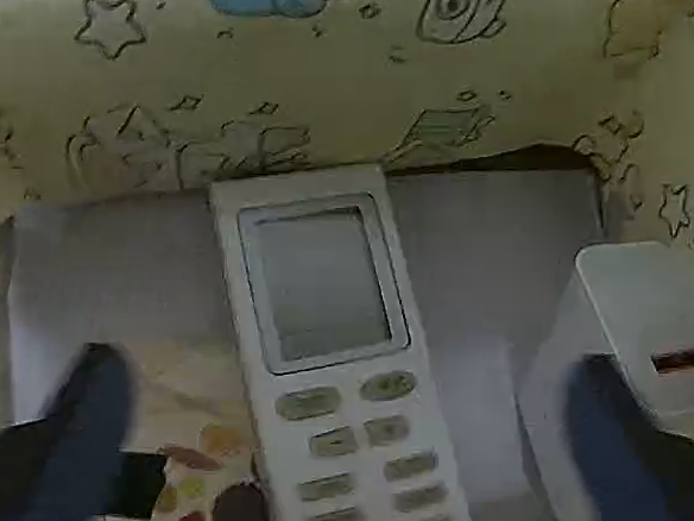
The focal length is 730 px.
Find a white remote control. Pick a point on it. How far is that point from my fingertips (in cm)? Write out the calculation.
Where the fingertips would meet: at (341, 354), depth ≈ 13.1 cm
White remote control: at (348, 406), depth ≈ 16.2 cm
Ahead = object depth - fingertip depth = 16.2 - 13.1 = 3.1 cm
Right of the fingertips ≈ 0.2 cm
Down from the fingertips ≈ 2.1 cm
Total distance = √(ahead² + right² + down²) = √(3.1² + 0.2² + 2.1²) = 3.7 cm
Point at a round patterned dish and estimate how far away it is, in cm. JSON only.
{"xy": [206, 501], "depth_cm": 16.5}
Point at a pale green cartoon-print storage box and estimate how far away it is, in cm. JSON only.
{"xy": [218, 37], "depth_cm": 13.3}
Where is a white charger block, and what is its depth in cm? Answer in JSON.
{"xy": [657, 370], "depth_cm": 13.6}
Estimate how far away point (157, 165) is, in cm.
17.1
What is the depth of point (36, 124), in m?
0.146
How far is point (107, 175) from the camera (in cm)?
17.1
